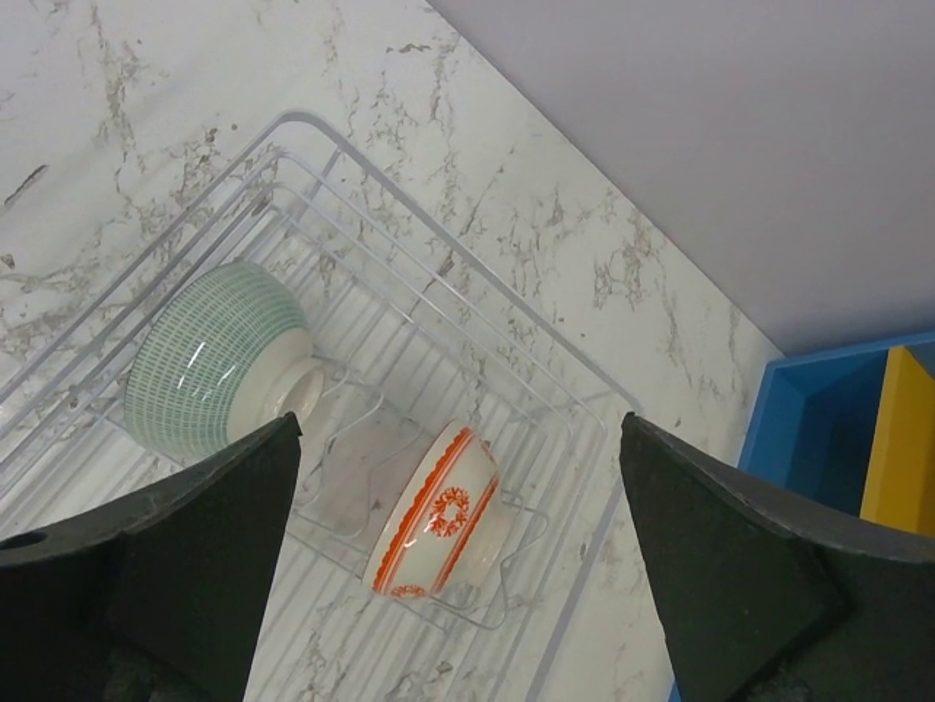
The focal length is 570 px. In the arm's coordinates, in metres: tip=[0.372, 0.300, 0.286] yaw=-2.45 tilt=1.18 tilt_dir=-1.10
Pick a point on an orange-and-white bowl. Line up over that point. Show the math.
Orange-and-white bowl: pixel (446, 530)
Where the gripper would land: (266, 476)
Offset right in the image ≈ 0.071 m
Offset up in the image ≈ -0.032 m
Image right, in the arm's axes = (cos(yaw), sin(yaw)) = (cos(-2.45), sin(-2.45)) = (-0.770, -0.638)
Image up, in the arm's axes = (-sin(yaw), cos(yaw)) = (0.638, -0.770)
Move = offset right · image right + offset up · image up = 0.071 · (-0.770, -0.638) + (-0.032) · (0.638, -0.770) = (-0.075, -0.021) m
Goal = tip + move = (0.372, 0.300) + (-0.075, -0.021) = (0.297, 0.279) m
Distance to move = √((-0.075)² + (-0.021)²) = 0.078 m
Lined up before the move (within 0.02 m)? 0.078 ≥ 0.02, so no
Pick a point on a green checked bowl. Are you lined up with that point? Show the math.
Green checked bowl: pixel (225, 364)
Where the gripper would land: (266, 476)
Offset right in the image ≈ -0.044 m
Offset up in the image ≈ 0.044 m
Image right, in the arm's axes = (cos(yaw), sin(yaw)) = (cos(-2.45), sin(-2.45)) = (-0.770, -0.638)
Image up, in the arm's axes = (-sin(yaw), cos(yaw)) = (0.638, -0.770)
Move = offset right · image right + offset up · image up = -0.044 · (-0.770, -0.638) + 0.044 · (0.638, -0.770) = (0.062, -0.006) m
Goal = tip + move = (0.372, 0.300) + (0.062, -0.006) = (0.434, 0.294) m
Distance to move = √(0.062² + (-0.006)²) = 0.062 m
Lined up (within 0.02 m)? 0.062 ≥ 0.02, so no
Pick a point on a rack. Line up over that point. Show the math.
Rack: pixel (424, 328)
Where the gripper would land: (266, 476)
Offset right in the image ≈ 0.111 m
Offset up in the image ≈ 0.117 m
Image right, in the arm's axes = (cos(yaw), sin(yaw)) = (cos(-2.45), sin(-2.45)) = (-0.770, -0.638)
Image up, in the arm's axes = (-sin(yaw), cos(yaw)) = (0.638, -0.770)
Move = offset right · image right + offset up · image up = 0.111 · (-0.770, -0.638) + 0.117 · (0.638, -0.770) = (-0.011, -0.161) m
Goal = tip + move = (0.372, 0.300) + (-0.011, -0.161) = (0.361, 0.139) m
Distance to move = √((-0.011)² + (-0.161)²) = 0.161 m
Lined up before the move (within 0.02 m)? 0.161 ≥ 0.02, so no
